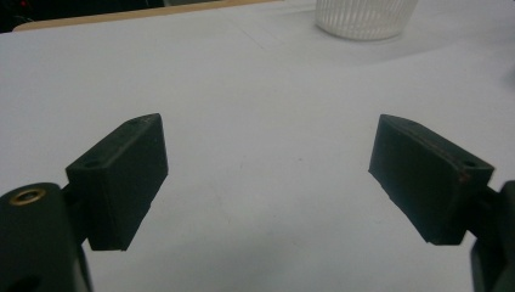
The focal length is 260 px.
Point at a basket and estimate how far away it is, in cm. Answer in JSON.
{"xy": [363, 17], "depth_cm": 31.1}
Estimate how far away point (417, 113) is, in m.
0.228
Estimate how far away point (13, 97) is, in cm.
22.0
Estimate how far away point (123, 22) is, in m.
0.354
